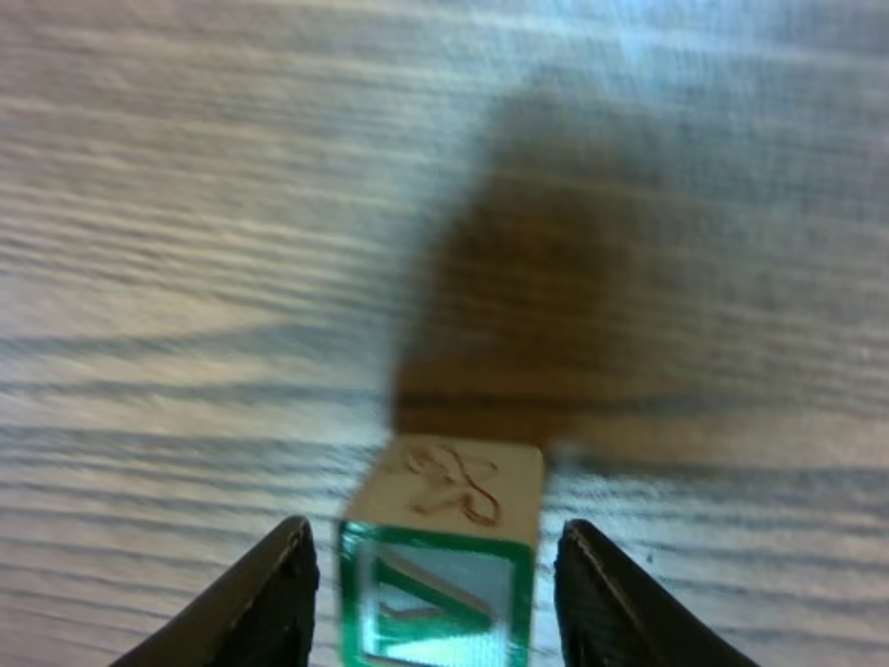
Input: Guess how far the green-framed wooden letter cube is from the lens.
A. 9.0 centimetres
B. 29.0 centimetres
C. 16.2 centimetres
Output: A. 9.0 centimetres
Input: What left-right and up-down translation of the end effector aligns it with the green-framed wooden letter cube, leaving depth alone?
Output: Right 0.1 centimetres; up 0.8 centimetres
